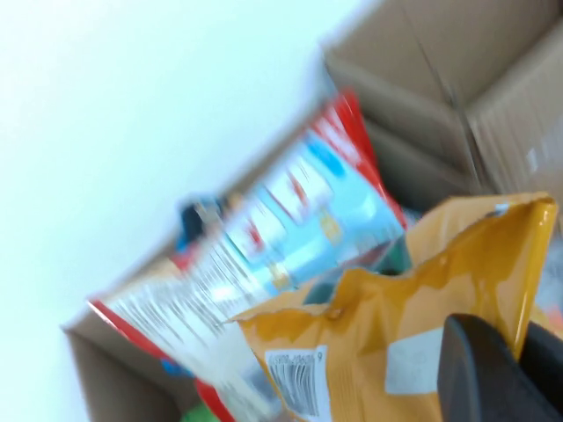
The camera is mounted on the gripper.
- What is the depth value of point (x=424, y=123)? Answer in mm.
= 387
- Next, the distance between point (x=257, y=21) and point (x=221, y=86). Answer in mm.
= 62
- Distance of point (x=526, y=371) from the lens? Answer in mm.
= 92
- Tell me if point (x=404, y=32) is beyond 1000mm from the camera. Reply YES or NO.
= NO.
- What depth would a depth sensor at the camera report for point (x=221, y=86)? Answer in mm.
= 462
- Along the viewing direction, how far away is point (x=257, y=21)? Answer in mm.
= 449
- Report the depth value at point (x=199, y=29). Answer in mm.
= 431
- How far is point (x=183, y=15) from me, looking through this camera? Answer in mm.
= 420
